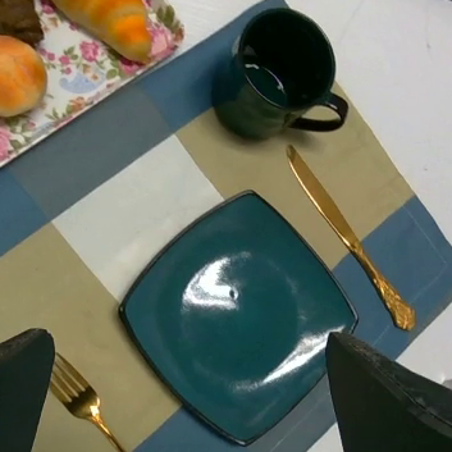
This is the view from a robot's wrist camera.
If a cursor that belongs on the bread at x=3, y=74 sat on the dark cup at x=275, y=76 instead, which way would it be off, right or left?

right

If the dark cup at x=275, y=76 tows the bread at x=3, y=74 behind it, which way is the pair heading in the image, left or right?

right

